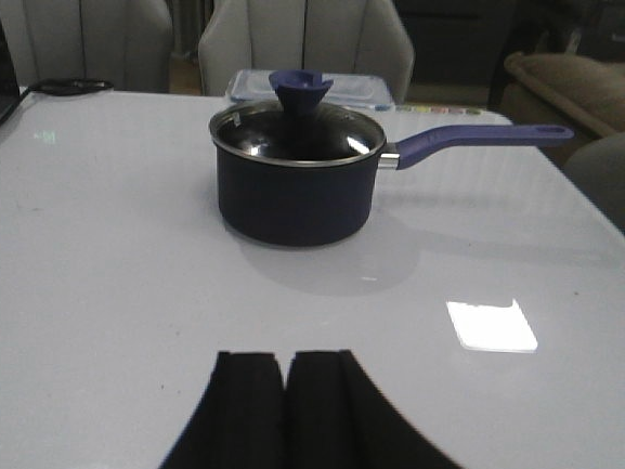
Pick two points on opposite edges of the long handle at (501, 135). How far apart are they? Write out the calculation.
Physical size ≈ 15.7 cm
Edges: (396, 151), (561, 126)
Size in the image = √((561 − 396)² + (151 − 126)²) = 167 px
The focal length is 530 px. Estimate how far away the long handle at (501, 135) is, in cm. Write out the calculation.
Depth = focal length × physical size / size in the image = 530 × 15.7 / 167 = 49.8 cm
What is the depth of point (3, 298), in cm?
43.1
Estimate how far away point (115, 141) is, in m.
0.714
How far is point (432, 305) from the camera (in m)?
0.445
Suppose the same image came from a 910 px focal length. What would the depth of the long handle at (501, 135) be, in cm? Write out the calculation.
Depth = focal length × physical size / size in the image = 910 × 15.7 / 167 = 85.6 cm
